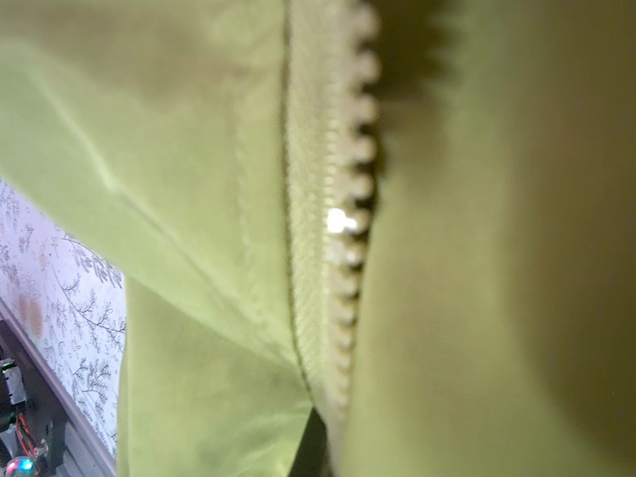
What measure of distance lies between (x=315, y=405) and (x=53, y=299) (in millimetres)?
334

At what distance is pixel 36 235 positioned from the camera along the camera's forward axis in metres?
0.324

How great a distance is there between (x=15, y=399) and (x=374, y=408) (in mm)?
433

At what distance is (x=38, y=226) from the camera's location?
0.320 metres

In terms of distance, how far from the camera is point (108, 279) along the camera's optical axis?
238 mm

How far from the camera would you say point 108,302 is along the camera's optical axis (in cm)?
24.1

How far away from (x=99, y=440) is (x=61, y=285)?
0.132m

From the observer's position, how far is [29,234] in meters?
0.337

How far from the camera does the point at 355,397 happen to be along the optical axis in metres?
0.076

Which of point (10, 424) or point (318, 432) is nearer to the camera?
point (318, 432)

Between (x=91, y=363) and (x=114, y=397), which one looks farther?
(x=91, y=363)

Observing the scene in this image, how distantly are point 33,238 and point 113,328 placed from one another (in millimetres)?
177

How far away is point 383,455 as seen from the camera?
6.9 centimetres

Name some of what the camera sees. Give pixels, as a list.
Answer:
- zipper teeth (353,201)
- cloth (158,109)

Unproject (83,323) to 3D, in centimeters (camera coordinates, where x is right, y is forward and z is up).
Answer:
(-19.6, 27.0, -6.7)

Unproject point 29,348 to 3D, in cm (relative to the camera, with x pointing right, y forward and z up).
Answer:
(-31.2, 35.6, -11.2)

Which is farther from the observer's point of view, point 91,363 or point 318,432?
point 91,363

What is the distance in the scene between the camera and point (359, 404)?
2.95 inches
